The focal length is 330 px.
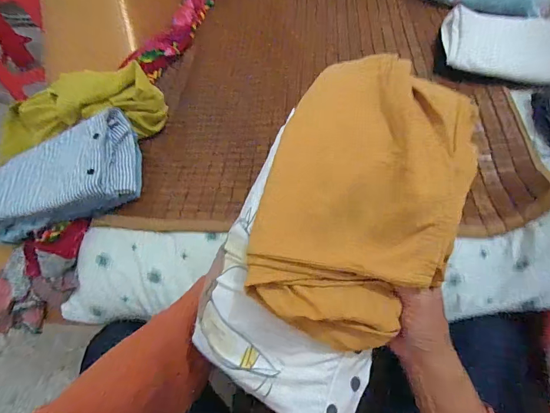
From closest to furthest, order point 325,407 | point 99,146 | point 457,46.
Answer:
point 325,407
point 99,146
point 457,46

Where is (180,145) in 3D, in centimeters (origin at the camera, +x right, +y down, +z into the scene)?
(-18.8, -12.5, 67.3)

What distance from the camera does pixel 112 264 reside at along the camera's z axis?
0.582 metres

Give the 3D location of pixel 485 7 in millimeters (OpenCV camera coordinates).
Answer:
(538, -507, 773)

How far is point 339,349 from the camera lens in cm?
29.0

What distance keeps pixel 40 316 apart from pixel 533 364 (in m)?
0.782

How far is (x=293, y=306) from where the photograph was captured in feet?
0.851

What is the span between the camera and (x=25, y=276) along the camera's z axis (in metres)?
0.605

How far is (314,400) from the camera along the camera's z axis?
291mm

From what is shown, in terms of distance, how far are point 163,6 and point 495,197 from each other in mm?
968

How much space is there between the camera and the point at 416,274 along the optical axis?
270 millimetres

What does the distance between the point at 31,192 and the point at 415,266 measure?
604mm

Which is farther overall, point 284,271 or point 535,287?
point 535,287

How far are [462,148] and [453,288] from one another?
27.7cm

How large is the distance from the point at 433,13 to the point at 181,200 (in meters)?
0.814

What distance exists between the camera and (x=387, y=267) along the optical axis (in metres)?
0.272

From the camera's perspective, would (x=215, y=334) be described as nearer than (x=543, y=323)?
Yes

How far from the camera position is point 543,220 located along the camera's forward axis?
0.451m

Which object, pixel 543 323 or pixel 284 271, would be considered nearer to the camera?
pixel 284 271

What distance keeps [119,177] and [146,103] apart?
0.551 feet

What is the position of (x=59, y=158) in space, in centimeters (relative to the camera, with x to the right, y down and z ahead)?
(-36.5, -8.4, 58.5)

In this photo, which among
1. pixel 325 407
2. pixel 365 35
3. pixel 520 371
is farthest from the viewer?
pixel 365 35

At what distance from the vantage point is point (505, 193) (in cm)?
52.4
